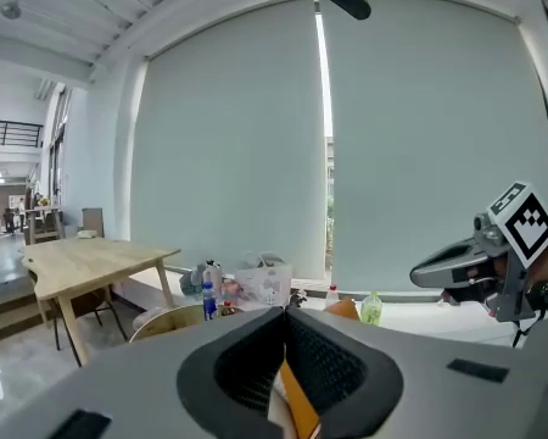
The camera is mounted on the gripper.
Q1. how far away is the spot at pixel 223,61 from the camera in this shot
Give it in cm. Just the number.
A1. 109

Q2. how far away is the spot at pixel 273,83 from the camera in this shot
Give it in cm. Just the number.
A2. 100

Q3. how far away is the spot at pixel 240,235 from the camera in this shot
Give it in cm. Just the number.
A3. 121

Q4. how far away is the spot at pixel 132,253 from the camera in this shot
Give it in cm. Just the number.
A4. 98

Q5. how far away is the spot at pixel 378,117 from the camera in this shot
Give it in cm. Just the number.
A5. 84

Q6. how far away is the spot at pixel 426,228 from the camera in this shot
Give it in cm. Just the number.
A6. 82

